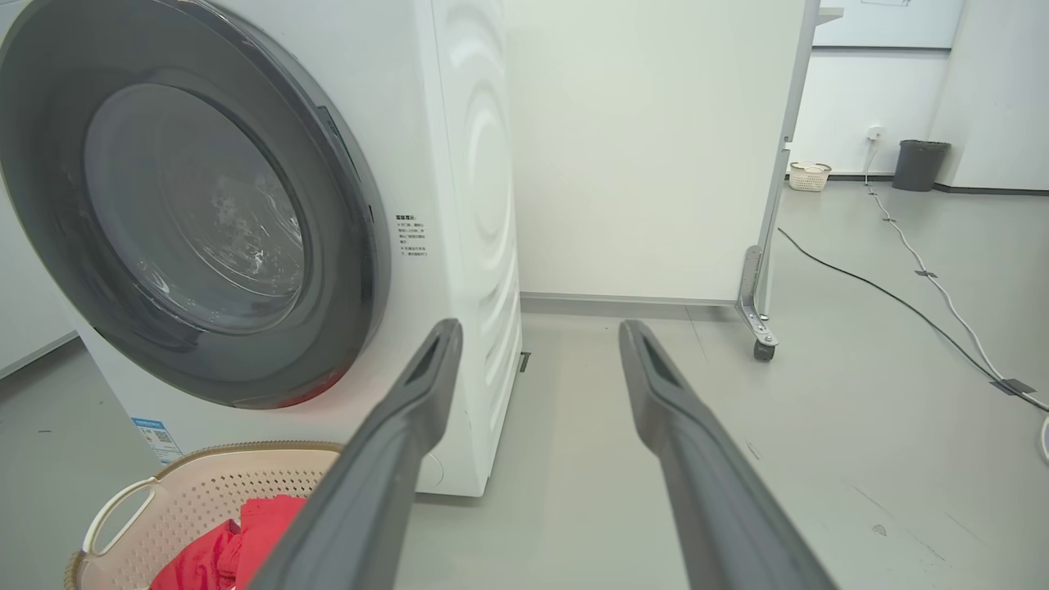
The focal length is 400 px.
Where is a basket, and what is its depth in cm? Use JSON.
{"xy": [224, 476], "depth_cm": 55.1}
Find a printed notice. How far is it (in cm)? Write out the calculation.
Position in the image: (410, 226)
Opposite edges: (410, 214), (413, 255)
Apparent span = √((413 - 410)² + (255 - 214)²) = 41 px
Physical span ≈ 4.1 cm
Depth = focal length · physical span / apparent span = 400 · 4.1 / 41 = 40.0 cm
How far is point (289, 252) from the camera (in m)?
0.459
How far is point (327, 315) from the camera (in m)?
0.431
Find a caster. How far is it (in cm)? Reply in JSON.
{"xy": [763, 351], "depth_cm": 84.3}
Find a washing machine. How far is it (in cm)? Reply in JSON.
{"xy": [256, 142], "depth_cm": 36.9}
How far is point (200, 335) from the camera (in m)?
0.510
